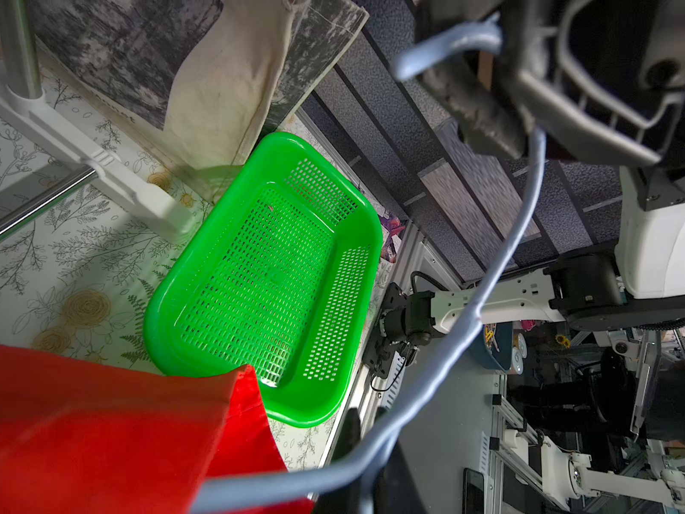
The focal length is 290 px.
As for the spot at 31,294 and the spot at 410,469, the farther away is the spot at 410,469.
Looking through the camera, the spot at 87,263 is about 35.8cm away.
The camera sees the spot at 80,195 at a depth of 37.2cm.
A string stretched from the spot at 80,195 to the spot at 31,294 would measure 11.7cm.
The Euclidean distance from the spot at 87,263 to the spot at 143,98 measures 18.9cm.
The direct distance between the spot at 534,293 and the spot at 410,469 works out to 41.6cm.
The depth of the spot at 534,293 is 38.5cm.
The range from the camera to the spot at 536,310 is 38.2cm.
